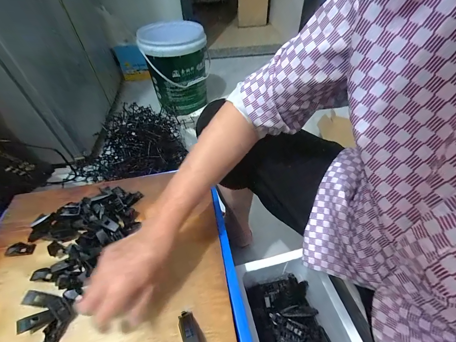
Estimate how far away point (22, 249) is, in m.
0.377
